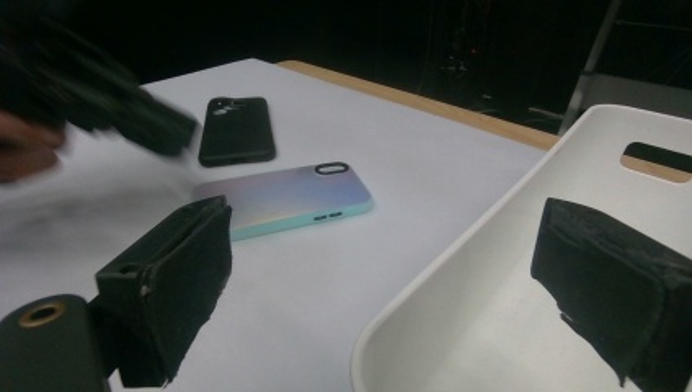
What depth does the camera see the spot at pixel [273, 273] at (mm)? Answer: 243 mm
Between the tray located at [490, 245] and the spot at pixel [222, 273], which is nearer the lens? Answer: the spot at pixel [222, 273]
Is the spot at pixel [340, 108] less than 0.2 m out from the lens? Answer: no
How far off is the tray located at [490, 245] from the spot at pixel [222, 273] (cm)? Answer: 12.3 cm
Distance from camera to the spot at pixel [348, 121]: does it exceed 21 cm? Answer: yes
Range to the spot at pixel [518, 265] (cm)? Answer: 24.3 cm
